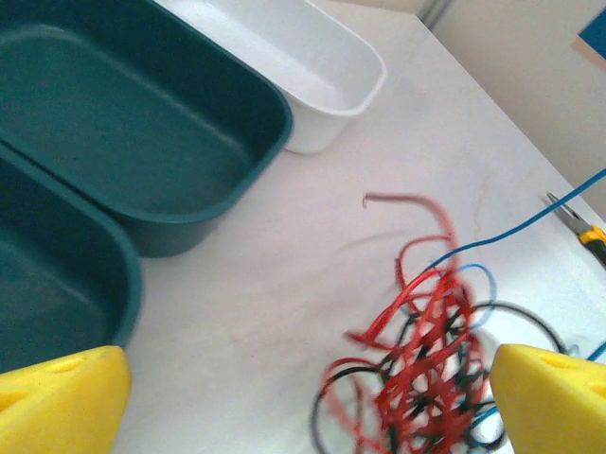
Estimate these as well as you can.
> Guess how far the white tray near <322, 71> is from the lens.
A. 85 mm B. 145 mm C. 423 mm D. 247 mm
C.
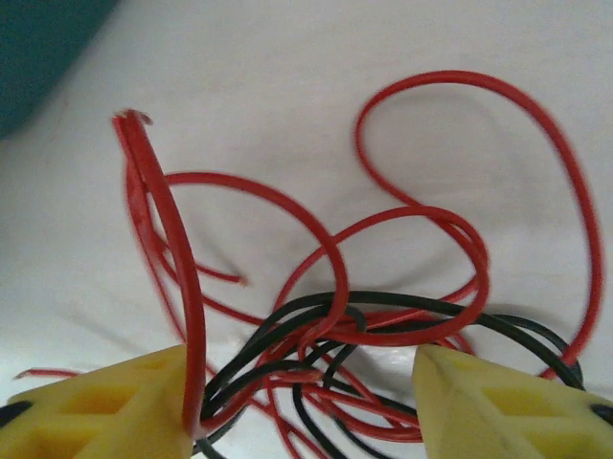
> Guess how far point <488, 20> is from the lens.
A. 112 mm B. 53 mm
A.
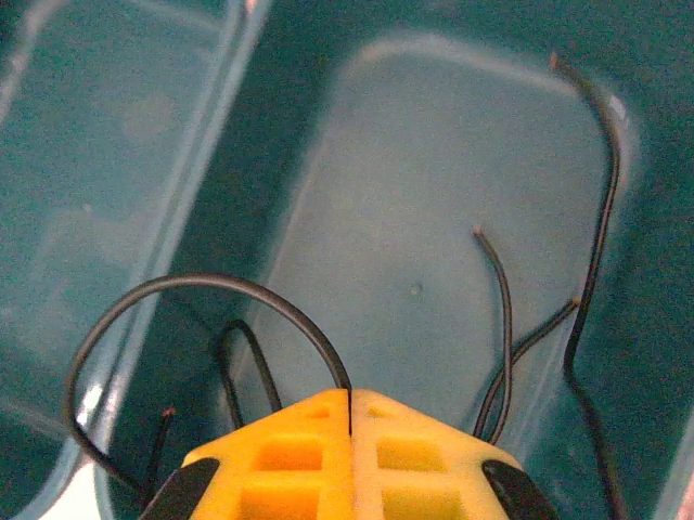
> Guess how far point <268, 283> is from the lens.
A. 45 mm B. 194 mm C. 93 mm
B.
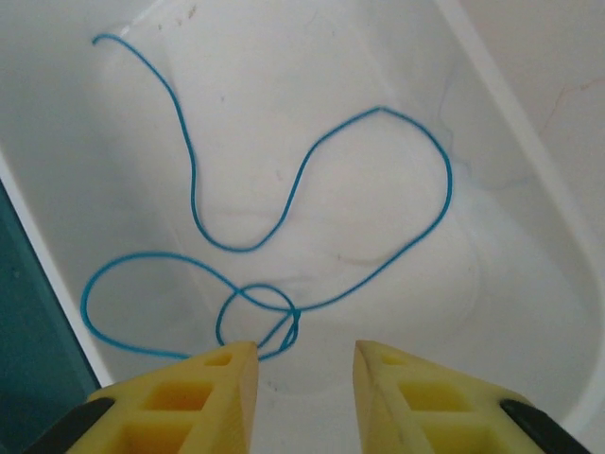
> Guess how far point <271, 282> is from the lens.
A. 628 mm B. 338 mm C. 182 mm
C.
